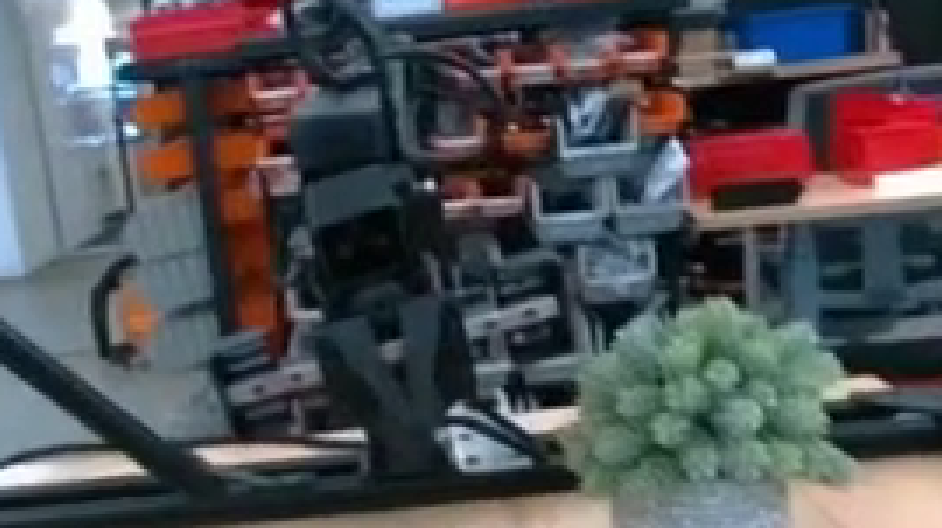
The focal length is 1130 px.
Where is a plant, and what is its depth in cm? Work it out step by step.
Pixel: (705, 386)
Edge pixels: (580, 403), (831, 388)
Apparent size = √((831 - 580)² + (403 - 388)²) = 251 px
Physical size ≈ 12.2 cm
Distance = focal length · physical size / apparent size = 1130 · 12.2 / 251 = 54.9 cm
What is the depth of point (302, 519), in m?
0.755
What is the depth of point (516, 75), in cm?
209.9
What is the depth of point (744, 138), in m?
2.273
